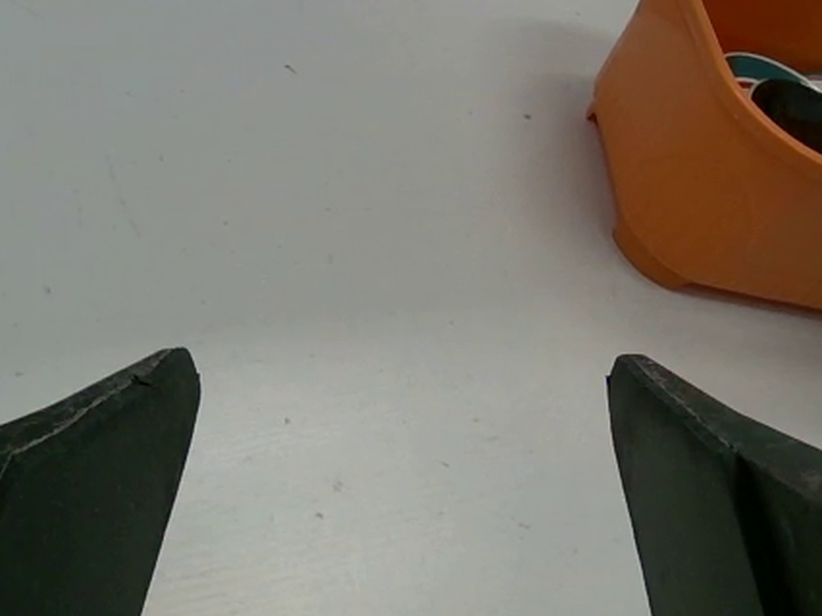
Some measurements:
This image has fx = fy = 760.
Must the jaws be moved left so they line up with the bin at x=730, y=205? no
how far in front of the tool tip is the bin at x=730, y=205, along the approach Looks like 280 mm.
